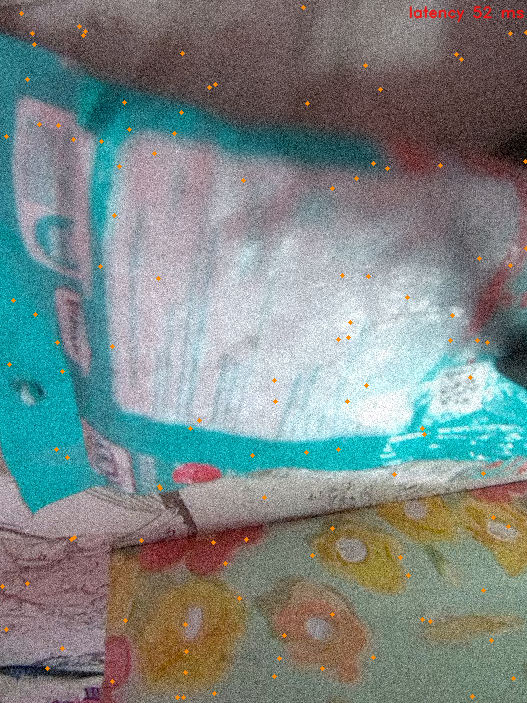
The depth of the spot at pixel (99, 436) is 106 mm.
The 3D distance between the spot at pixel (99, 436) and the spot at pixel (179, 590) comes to 129 mm.
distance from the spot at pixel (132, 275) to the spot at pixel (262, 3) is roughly 45 mm
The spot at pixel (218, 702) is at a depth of 178 mm.
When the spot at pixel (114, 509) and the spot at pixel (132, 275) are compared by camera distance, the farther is the spot at pixel (114, 509).
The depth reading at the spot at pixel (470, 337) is 78 mm.
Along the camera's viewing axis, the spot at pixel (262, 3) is 59 mm out.
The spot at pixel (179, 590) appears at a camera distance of 210 mm.
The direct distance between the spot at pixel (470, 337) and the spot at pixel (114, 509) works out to 161 mm.
